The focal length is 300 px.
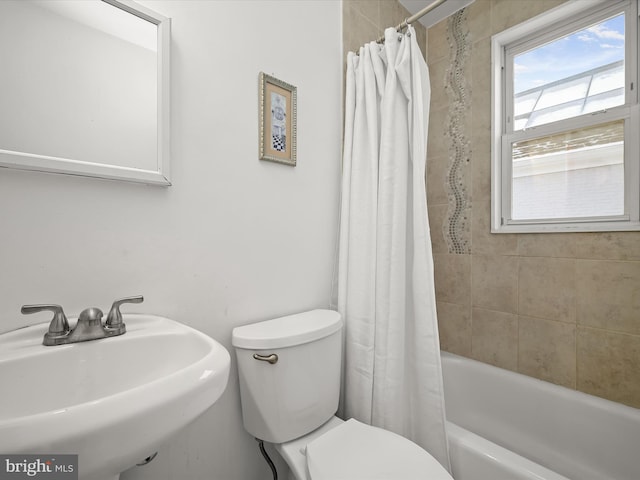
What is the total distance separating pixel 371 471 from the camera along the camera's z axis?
32.3 inches

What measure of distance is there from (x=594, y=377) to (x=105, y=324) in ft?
6.21

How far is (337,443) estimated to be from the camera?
0.94 metres

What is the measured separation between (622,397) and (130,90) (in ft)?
7.08

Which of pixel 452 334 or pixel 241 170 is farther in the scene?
pixel 452 334

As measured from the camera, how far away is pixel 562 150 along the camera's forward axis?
1490 millimetres

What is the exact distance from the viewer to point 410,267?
1267mm

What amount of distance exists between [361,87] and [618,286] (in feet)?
4.59

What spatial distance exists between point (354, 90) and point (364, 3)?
0.56m

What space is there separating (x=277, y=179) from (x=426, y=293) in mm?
730

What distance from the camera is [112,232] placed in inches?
32.4

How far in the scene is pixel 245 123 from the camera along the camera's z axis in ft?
3.59

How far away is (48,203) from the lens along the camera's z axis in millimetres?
735

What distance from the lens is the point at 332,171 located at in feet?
4.67

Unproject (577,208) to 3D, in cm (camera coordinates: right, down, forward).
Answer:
(124, -15, 144)

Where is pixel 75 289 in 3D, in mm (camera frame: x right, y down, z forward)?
(-628, 127, 770)

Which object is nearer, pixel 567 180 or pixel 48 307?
pixel 48 307

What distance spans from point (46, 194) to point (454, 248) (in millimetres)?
1827

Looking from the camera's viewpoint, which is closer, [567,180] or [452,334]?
[567,180]

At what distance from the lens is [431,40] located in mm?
1923

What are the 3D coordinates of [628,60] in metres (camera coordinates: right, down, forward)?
(1.37, -0.80, 1.33)

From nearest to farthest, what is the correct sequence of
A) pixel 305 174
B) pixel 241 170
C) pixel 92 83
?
pixel 92 83
pixel 241 170
pixel 305 174

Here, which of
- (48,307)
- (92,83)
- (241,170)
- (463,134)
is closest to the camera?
(48,307)
